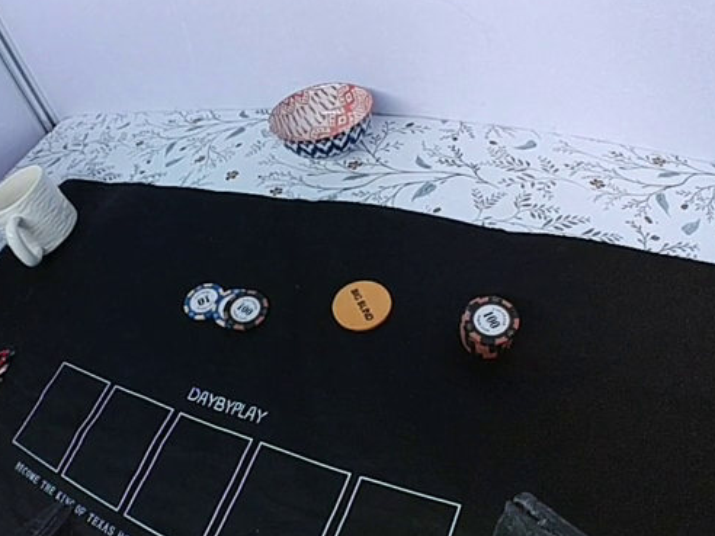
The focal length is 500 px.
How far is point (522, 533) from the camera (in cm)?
8.5
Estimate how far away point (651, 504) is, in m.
0.233
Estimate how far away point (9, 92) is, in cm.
81.1
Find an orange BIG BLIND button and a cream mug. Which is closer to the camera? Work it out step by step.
Orange BIG BLIND button: at (361, 305), depth ≈ 40.0 cm
Cream mug: at (28, 206), depth ≈ 53.0 cm
Depths: 40.0 < 53.0
Answer: orange BIG BLIND button
